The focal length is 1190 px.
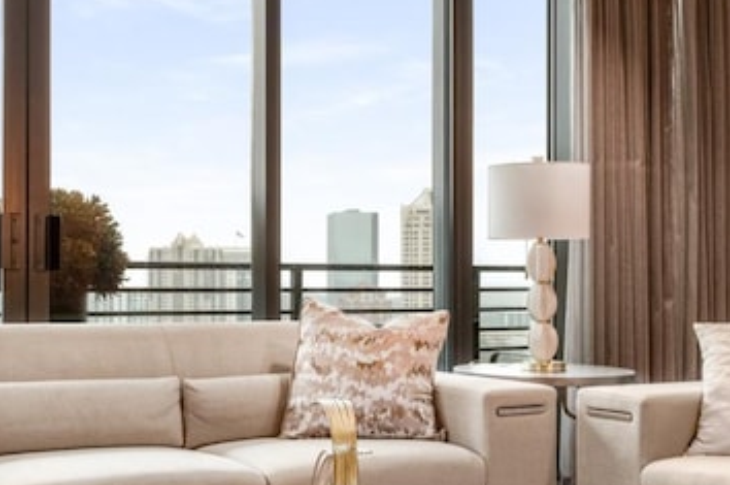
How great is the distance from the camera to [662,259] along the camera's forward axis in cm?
535

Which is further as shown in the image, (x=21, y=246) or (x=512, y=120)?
(x=512, y=120)

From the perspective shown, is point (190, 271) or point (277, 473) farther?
point (190, 271)

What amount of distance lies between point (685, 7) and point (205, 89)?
2234mm

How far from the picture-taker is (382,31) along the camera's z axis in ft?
20.5

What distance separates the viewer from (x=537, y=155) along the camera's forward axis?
508 cm

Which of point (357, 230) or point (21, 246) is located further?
point (357, 230)

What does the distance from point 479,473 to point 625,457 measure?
46cm

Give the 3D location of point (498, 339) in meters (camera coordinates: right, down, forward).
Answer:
(0.70, 0.51, 6.31)

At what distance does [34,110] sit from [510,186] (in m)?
1.74

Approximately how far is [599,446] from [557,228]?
3.09 ft

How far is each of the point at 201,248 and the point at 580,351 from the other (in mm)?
1832

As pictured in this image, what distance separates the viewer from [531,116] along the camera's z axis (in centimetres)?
553

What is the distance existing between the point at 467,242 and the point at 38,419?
2.16 metres

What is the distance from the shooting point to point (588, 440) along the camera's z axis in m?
3.84

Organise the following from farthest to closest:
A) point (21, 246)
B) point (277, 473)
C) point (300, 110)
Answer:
point (300, 110)
point (21, 246)
point (277, 473)

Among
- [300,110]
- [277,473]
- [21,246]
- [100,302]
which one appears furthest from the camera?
[300,110]

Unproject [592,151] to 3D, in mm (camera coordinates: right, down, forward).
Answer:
(974, -388, 5150)

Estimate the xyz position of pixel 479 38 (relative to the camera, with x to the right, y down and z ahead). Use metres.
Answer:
(0.50, -0.90, 5.31)

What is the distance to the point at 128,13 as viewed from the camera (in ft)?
17.5

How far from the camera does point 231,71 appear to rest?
18.5ft

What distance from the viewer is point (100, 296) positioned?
4.80m

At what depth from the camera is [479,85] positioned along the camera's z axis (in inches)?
217
